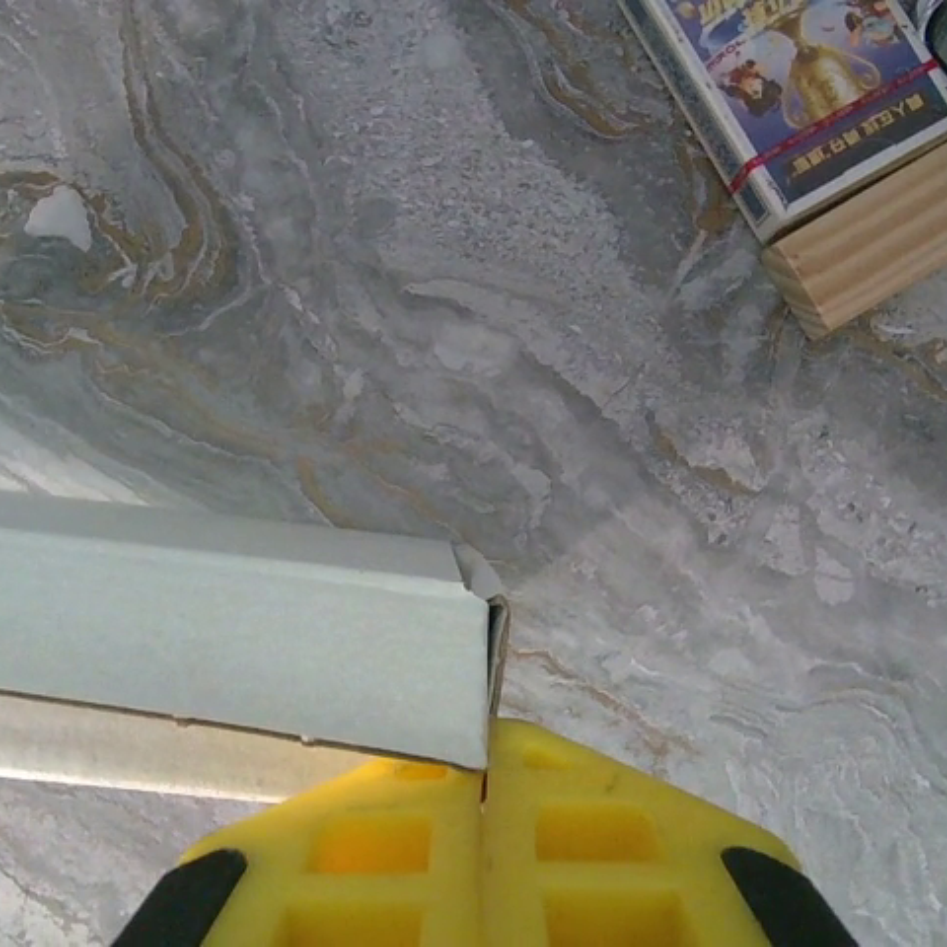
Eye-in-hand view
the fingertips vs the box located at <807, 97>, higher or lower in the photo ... Lower.
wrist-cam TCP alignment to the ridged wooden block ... Right 127 millimeters, then up 48 millimeters.
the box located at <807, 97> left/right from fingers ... Right 92 millimeters.
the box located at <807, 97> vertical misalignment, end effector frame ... Up 76 millimeters.
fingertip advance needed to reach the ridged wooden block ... 153 millimeters.
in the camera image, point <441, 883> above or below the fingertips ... Below.
